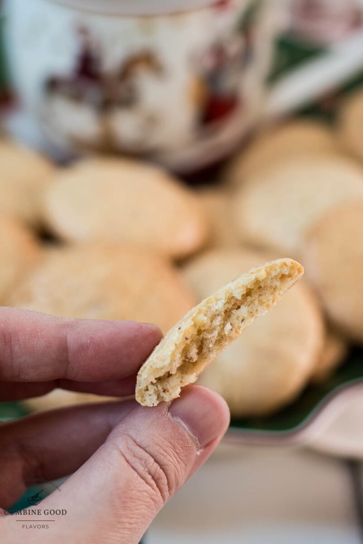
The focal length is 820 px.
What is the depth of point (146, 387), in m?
0.207
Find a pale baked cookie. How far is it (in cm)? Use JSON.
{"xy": [105, 286], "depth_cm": 29.4}
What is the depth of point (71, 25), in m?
0.331
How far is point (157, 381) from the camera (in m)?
0.207
